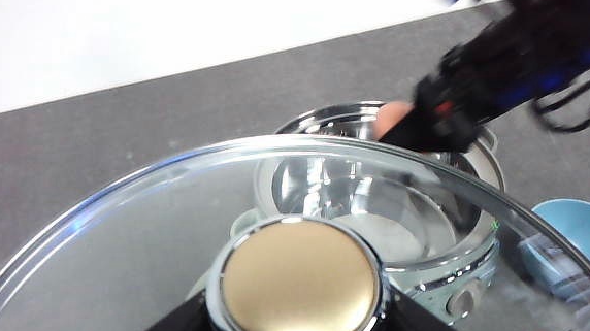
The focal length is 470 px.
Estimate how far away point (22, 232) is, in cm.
60.1
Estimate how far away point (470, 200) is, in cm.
20.5
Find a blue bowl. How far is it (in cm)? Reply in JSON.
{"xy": [587, 224], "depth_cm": 52.0}
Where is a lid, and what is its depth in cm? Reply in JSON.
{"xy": [106, 275], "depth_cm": 17.7}
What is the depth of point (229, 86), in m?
0.831
